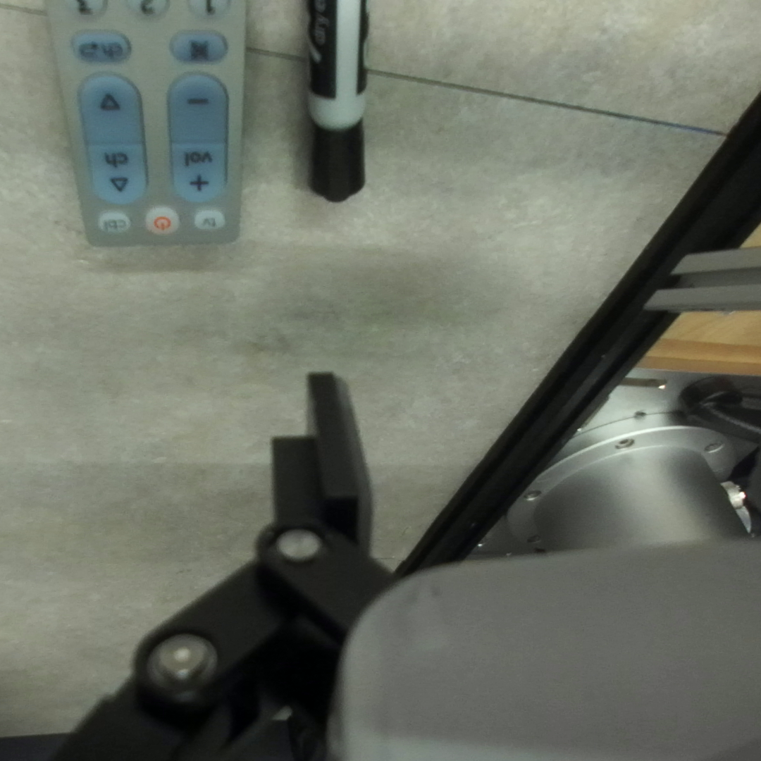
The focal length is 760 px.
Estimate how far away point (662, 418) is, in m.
0.397
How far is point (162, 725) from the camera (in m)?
0.090
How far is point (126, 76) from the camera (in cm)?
19.0
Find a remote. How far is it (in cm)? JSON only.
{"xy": [151, 127], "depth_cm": 20.2}
